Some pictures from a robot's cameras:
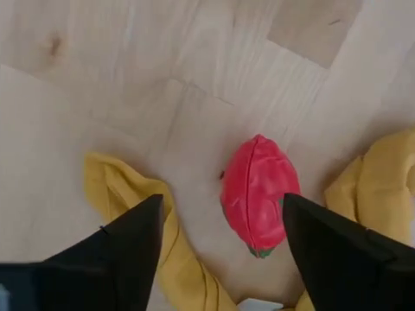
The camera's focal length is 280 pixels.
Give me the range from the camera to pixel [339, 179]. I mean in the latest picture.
Around 7.6 inches.

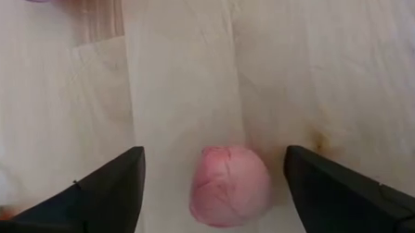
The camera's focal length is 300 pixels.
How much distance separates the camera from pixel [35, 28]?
Around 5.6 inches.

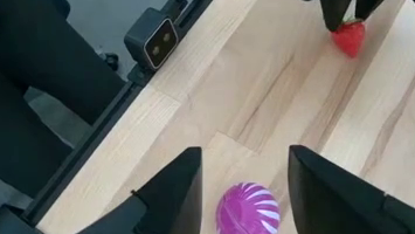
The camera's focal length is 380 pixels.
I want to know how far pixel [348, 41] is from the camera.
Around 14.8 inches.

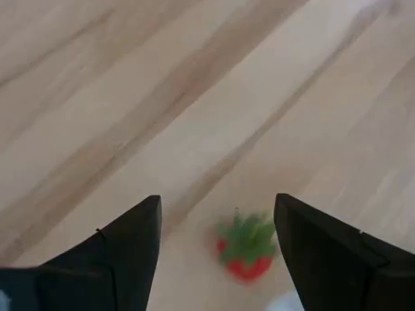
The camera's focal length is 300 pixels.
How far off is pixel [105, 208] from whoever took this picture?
Around 6.2 inches.

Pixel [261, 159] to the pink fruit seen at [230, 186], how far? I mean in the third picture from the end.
Around 1.0 inches.

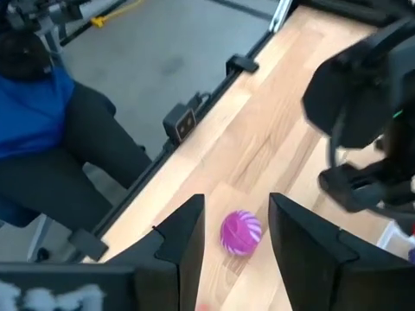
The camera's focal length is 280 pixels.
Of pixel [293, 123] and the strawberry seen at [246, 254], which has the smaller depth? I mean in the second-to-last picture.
The strawberry seen at [246, 254].

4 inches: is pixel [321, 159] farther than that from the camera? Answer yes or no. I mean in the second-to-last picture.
Yes.

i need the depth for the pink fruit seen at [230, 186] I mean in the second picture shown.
Around 3.7 inches.

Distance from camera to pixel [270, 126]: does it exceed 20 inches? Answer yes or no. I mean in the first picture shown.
No.

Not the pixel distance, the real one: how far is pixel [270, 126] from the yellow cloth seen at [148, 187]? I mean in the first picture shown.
Around 3.6 inches.

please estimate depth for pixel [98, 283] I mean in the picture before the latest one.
Around 2.0 inches.

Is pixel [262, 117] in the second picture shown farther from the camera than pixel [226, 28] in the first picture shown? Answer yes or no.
No.

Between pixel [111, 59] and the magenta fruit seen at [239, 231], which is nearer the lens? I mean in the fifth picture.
The magenta fruit seen at [239, 231].

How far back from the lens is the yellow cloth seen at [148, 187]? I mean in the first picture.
Around 7.1 inches.

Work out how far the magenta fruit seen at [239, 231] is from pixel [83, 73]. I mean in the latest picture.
Around 70.5 inches.

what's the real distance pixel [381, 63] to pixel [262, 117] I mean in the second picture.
Around 1.7 inches.

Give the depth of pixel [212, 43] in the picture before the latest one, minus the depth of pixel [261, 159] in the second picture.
3.0 inches.

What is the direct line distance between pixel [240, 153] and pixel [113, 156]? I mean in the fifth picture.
Around 19.7 inches.

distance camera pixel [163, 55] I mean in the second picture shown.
Around 4.9 inches.

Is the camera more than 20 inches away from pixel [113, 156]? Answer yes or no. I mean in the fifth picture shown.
Yes.

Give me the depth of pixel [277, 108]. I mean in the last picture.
Around 19.1 inches.

